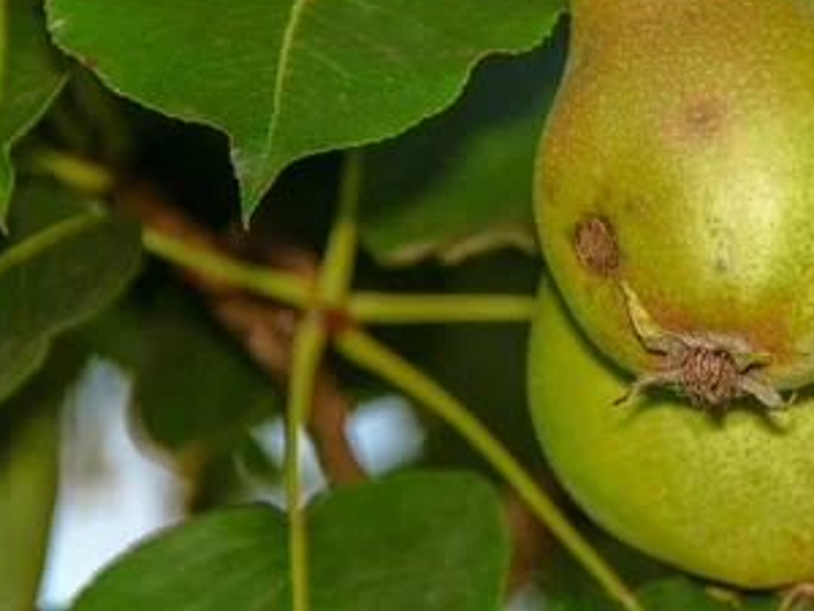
Q1. In this picture, how far from the camera is the green leaf @ <302, 17>? Use a full sentence.
A1. Measured from the camera, the green leaf @ <302, 17> is 0.467 m away.

Q2. Is it more than 0.2 m from the camera to the green pear @ <720, 142>? Reply YES or NO.
A2. YES

Q3. What's the depth of the brown branch @ <256, 329> in this frame? Use a full sentence.
A3. The photo places the brown branch @ <256, 329> at a depth of 0.578 m.

Q4. How far is the fruit calyx @ <698, 365> from the green leaf @ <302, 17>? Use a full sentence.
A4. The distance of the fruit calyx @ <698, 365> from the green leaf @ <302, 17> is about 0.092 m.

